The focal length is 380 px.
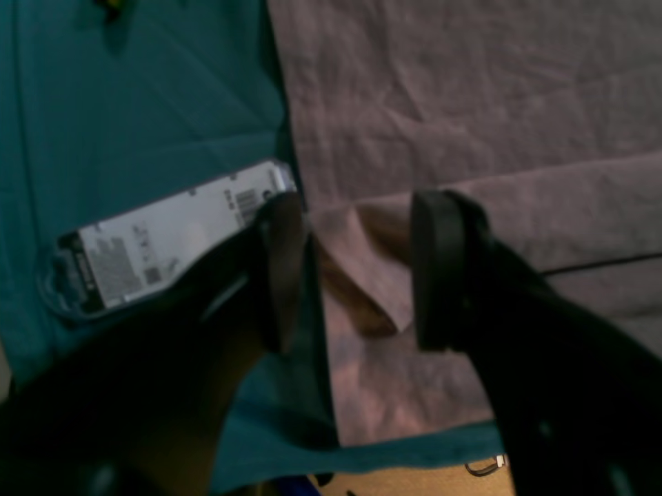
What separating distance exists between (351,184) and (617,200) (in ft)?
0.450

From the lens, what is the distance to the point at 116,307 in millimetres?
215

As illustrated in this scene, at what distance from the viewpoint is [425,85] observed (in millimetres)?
197

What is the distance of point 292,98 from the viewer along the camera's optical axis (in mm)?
207

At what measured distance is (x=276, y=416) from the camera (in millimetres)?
217

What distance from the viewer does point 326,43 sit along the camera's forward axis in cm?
20.4

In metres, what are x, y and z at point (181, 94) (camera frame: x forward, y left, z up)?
(0.222, 0.083, 0.087)

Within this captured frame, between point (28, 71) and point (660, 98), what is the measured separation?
0.356m

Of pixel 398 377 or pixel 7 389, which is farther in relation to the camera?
pixel 7 389

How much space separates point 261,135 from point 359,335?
0.403 ft

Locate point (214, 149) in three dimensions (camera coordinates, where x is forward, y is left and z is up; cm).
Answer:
(21.8, 6.4, 5.5)

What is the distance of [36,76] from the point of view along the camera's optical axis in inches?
9.38

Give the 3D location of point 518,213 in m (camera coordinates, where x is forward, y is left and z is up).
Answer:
(0.180, -0.094, 0.018)

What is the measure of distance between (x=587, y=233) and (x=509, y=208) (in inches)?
1.60

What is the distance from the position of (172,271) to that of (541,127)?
0.208m

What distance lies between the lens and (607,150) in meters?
0.181

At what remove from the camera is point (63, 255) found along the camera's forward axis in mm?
224

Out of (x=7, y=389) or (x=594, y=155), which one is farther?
(x=7, y=389)

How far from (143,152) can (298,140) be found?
9.1 centimetres

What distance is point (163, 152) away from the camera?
22.4 centimetres

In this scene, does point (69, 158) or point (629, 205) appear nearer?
point (629, 205)
